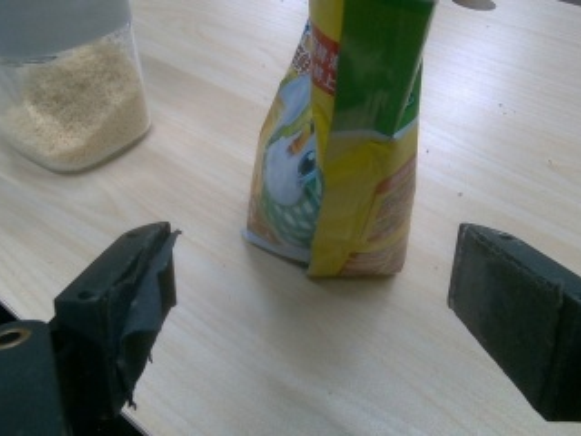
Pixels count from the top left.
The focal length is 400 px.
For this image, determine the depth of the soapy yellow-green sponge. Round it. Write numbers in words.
Not in this picture
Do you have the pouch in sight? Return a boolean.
True
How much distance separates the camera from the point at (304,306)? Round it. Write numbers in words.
Seven inches
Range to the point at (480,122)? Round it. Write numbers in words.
Eleven inches
